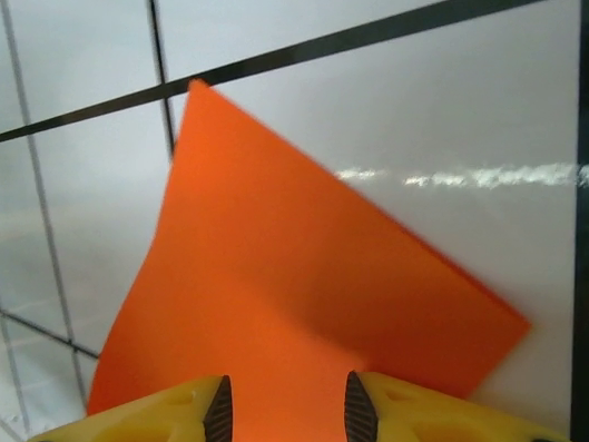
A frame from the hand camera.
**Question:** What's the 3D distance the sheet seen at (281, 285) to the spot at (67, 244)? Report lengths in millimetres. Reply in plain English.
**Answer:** Estimated: 119 mm.

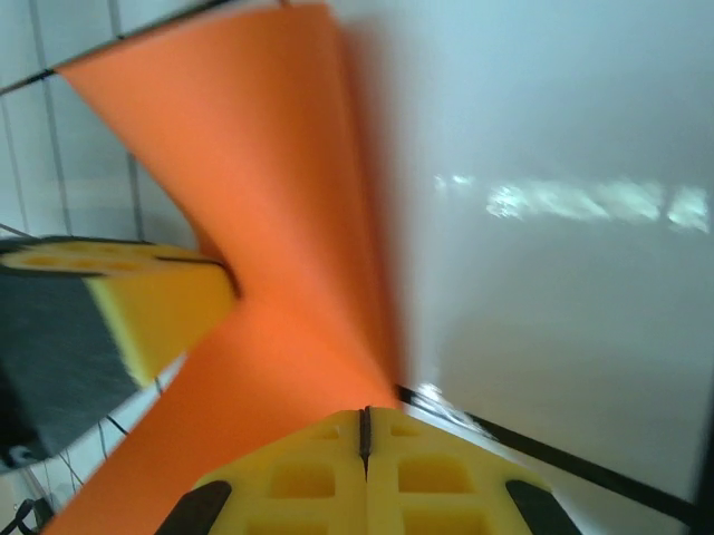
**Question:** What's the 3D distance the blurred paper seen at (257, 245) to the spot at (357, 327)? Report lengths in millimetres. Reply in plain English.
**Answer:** Estimated: 33 mm.

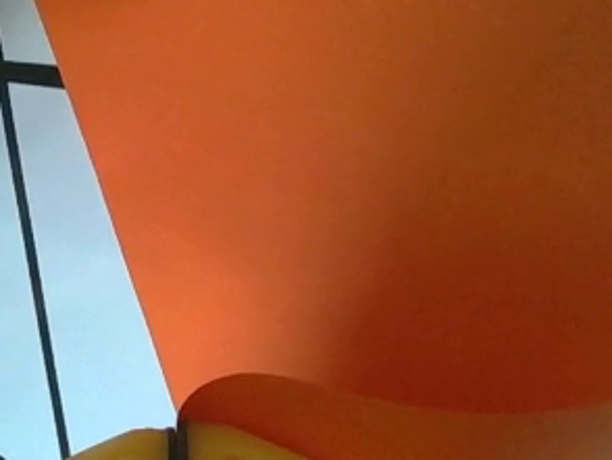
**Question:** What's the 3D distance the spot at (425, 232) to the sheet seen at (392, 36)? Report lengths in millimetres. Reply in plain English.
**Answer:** Estimated: 22 mm.

